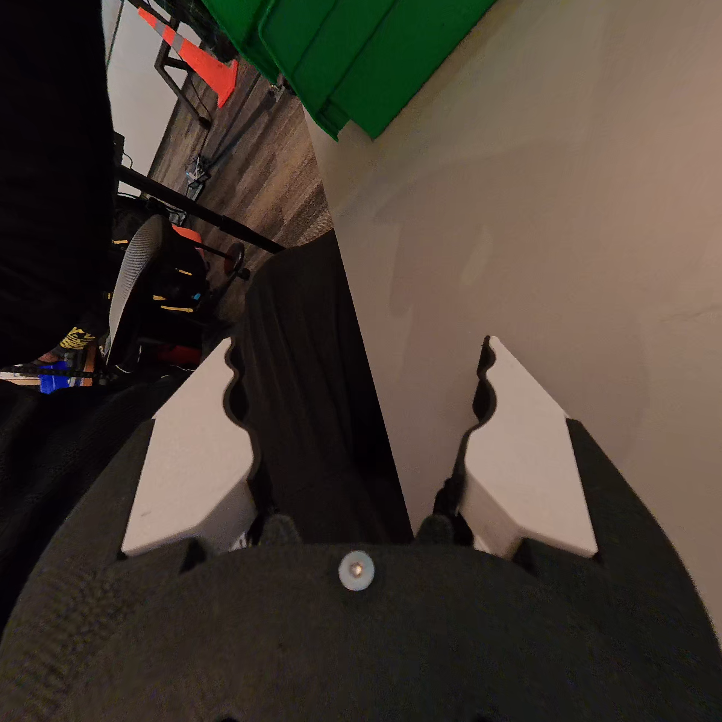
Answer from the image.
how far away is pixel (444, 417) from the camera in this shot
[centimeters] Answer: about 16.7 centimeters
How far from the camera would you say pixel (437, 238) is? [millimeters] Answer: about 189 millimeters
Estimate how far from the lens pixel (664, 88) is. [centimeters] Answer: about 12.5 centimeters
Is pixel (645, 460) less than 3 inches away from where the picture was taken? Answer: no
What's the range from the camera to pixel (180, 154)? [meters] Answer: about 3.708 meters
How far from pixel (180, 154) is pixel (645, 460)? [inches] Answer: about 196.3 inches
